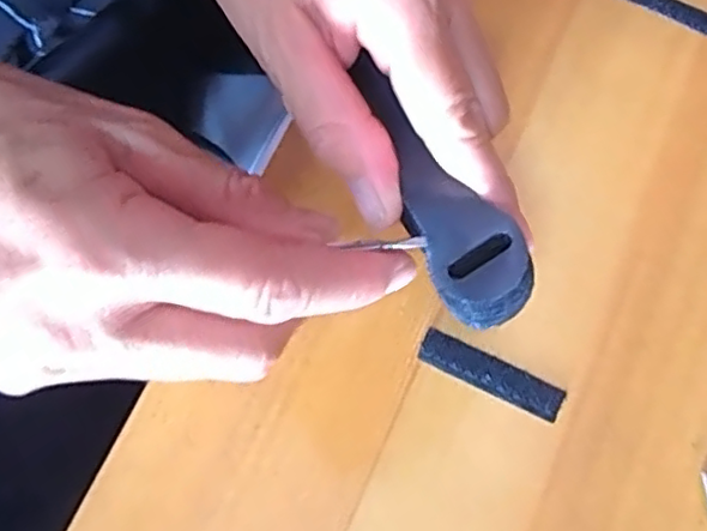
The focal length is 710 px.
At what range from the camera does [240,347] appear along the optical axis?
0.189 meters

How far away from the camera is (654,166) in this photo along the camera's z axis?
9.13 inches

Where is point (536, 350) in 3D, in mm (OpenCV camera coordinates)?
(59, 26, 226)

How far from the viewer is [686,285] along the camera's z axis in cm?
22.5

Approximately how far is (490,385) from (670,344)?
5.9 centimetres

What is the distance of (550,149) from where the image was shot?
233mm

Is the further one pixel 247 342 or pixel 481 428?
pixel 481 428

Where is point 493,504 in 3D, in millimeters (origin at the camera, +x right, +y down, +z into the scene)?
(43, 70, 223)

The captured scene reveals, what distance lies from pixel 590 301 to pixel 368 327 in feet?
0.236

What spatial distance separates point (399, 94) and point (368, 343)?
0.271 feet

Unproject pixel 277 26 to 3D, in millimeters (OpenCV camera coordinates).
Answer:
(-21, -68, 197)

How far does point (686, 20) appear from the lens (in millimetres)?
235

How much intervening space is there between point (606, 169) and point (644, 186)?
1.4 centimetres

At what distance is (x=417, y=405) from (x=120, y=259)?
10.5 cm

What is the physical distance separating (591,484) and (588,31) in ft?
0.496

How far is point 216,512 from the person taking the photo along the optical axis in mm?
230

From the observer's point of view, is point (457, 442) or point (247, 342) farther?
point (457, 442)

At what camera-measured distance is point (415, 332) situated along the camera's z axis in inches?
9.13

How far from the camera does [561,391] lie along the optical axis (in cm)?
22.4

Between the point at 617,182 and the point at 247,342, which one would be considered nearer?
the point at 247,342

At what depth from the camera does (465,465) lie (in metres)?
0.225
